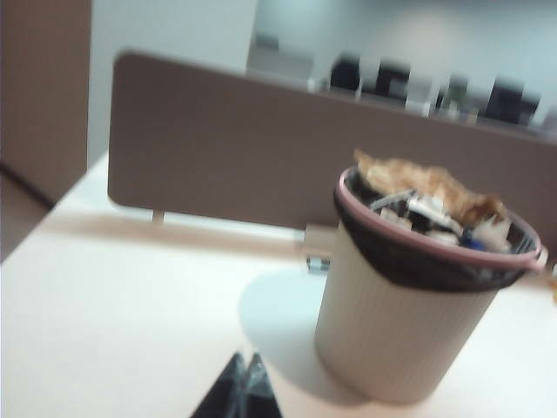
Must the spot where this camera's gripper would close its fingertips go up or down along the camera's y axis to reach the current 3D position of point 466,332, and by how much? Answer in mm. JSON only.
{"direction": "down", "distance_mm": 109}

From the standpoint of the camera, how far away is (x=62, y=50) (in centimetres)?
184.4

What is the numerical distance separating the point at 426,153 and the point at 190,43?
1.68m

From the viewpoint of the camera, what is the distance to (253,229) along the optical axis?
92.0 cm

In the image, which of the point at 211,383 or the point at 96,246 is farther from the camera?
the point at 96,246

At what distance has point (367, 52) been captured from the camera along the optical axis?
12.951 ft

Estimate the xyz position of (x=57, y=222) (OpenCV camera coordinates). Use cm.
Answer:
(-44.1, 2.4, 76.8)

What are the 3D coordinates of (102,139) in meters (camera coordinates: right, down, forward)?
(-0.898, -0.344, 1.941)

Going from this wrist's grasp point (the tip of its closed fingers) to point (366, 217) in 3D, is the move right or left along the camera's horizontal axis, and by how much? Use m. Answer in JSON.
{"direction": "right", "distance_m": 0.100}

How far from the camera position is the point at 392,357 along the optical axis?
19.29 inches

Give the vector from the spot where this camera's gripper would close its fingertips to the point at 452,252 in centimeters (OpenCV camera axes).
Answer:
(17.7, 0.5, 30.3)

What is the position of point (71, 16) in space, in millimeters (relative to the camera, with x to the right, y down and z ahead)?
(-941, -849, 1741)

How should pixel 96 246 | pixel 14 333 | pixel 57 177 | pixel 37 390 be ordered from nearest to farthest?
1. pixel 37 390
2. pixel 14 333
3. pixel 96 246
4. pixel 57 177

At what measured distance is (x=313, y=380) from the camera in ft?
1.78

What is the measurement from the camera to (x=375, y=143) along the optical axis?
823mm

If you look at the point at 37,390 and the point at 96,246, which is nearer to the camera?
the point at 37,390

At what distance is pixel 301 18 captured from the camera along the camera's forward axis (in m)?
3.81

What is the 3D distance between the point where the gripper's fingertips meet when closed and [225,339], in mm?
513

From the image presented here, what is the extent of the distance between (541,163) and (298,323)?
67.8cm

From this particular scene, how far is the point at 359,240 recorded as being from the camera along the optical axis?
0.47 m

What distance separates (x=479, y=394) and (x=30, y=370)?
601 millimetres

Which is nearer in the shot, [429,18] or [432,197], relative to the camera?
[432,197]

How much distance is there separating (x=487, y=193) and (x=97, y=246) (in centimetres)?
83.3

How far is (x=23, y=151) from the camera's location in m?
2.34

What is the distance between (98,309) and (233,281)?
0.22 m

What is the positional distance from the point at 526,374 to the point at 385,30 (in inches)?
151.27

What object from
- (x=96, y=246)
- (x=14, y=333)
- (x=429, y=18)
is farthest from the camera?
(x=429, y=18)
